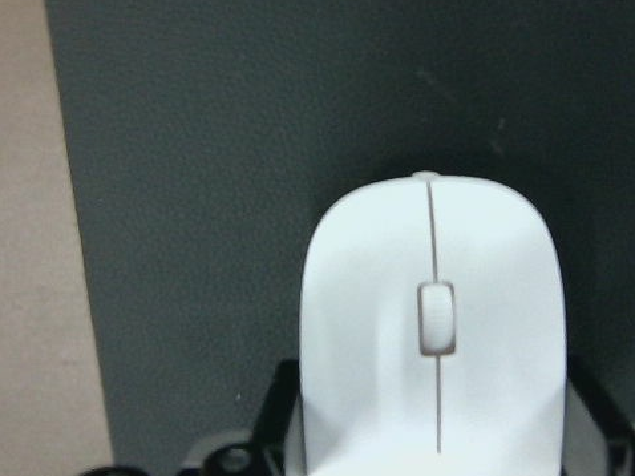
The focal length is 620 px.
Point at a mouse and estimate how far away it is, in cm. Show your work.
Position in the image: (432, 339)
Edges: (300, 328), (563, 328)
Apparent span = 563 - 300 = 263 px
Actual span ≈ 5.7 cm
Depth = focal length · actual span / apparent span = 620 · 5.7 / 263 = 13.4 cm
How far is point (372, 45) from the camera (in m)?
0.14
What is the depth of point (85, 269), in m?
0.15
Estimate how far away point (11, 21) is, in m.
0.14
